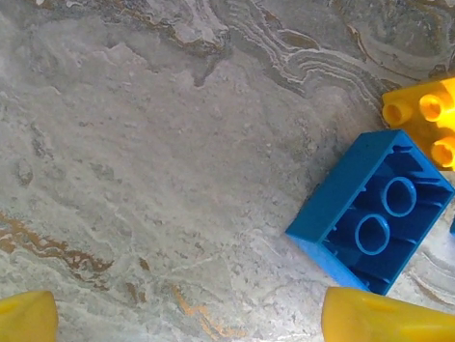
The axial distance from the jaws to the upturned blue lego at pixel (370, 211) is 0.04 m.
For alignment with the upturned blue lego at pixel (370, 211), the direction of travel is right.
